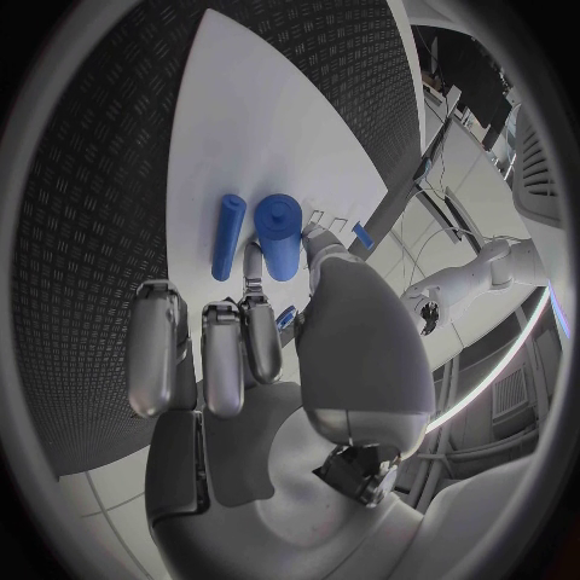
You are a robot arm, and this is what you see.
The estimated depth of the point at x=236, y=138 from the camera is 65 mm.
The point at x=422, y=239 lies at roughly 1067 mm from the camera.
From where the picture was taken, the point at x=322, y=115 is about 84 mm away.
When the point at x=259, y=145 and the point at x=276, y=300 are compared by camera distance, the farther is the point at x=276, y=300.
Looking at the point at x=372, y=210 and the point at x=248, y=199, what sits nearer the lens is the point at x=248, y=199.
